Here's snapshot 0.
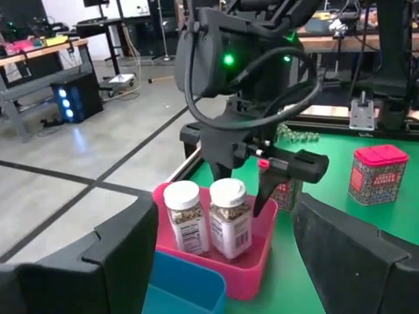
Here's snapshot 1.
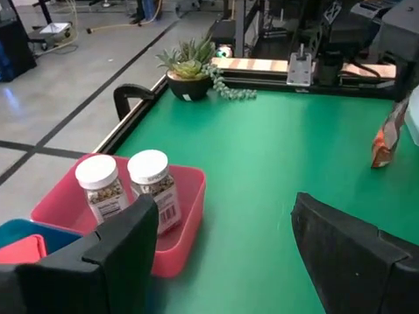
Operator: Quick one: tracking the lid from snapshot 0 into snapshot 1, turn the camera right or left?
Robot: left
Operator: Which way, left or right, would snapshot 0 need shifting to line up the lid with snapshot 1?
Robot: left
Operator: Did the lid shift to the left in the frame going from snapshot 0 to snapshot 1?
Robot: yes
